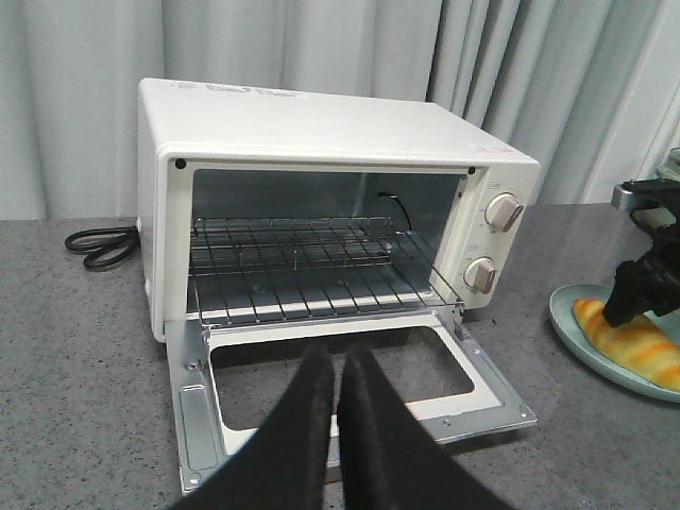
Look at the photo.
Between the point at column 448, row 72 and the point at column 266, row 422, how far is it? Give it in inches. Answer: Approximately 30.5 in.
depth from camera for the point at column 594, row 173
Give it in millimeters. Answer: 1005 mm, roughly.
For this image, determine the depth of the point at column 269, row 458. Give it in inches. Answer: Depth: 2.8 in.
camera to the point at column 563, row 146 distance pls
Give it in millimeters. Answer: About 955 mm from the camera.
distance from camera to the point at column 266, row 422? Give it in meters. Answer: Its depth is about 0.080 m.
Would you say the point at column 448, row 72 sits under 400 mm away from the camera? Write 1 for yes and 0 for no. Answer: 0
